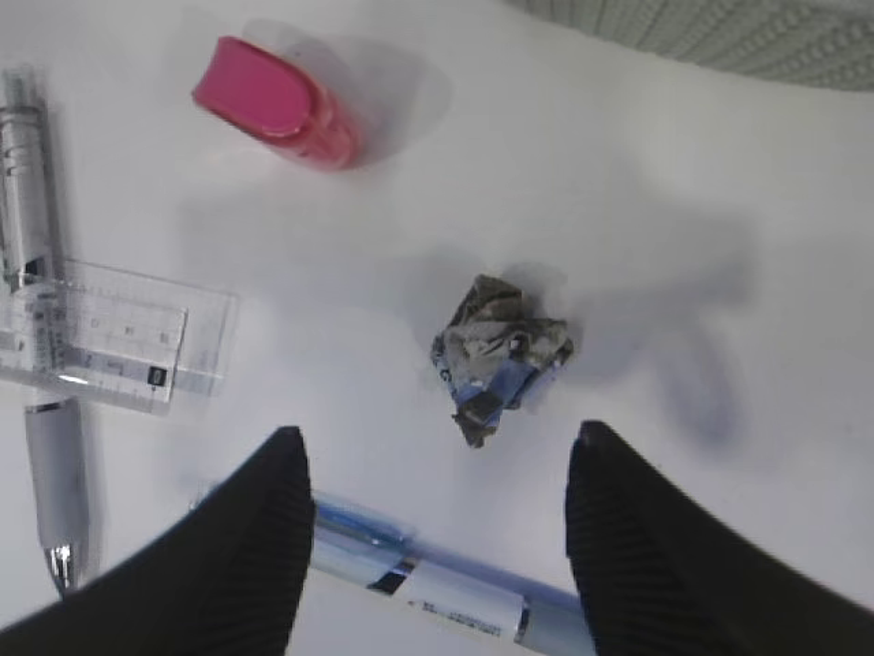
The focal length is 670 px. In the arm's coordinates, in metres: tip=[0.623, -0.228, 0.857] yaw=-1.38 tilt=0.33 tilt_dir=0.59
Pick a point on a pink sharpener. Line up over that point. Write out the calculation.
Pink sharpener: pixel (250, 88)
Going straight down, the gripper lands at: (454, 383)
Error right in the picture ≈ -0.047 m
Error up in the picture ≈ 0.070 m
Picture right, in the arm's axes = (cos(yaw), sin(yaw)) = (cos(-1.38), sin(-1.38)) = (0.190, -0.982)
Picture up, in the arm's axes = (-sin(yaw), cos(yaw)) = (0.982, 0.190)
Move = error right × picture right + error up × picture up = -0.047 × (0.190, -0.982) + 0.070 × (0.982, 0.190) = (0.060, 0.059) m
Target = tip + move = (0.623, -0.228) + (0.060, 0.059) = (0.683, -0.169) m
Length of the move = √(0.060² + 0.059²) = 0.084 m
Lined up already (within 0.02 m)? 0.084 ≥ 0.02, so no
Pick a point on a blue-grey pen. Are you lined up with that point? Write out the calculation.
Blue-grey pen: pixel (52, 427)
Going straight down, the gripper lands at: (454, 383)
Error right in the picture ≈ -0.114 m
Error up in the picture ≈ -0.018 m
Picture right, in the arm's axes = (cos(yaw), sin(yaw)) = (cos(-1.38), sin(-1.38)) = (0.190, -0.982)
Picture up, in the arm's axes = (-sin(yaw), cos(yaw)) = (0.982, 0.190)
Move = error right × picture right + error up × picture up = -0.114 × (0.190, -0.982) + (-0.018) × (0.982, 0.190) = (-0.039, 0.109) m
Target = tip + move = (0.623, -0.228) + (-0.039, 0.109) = (0.584, -0.119) m
Length of the move = √((-0.039)² + 0.109²) = 0.116 m
Lined up (within 0.02 m)? 0.116 ≥ 0.02, so no
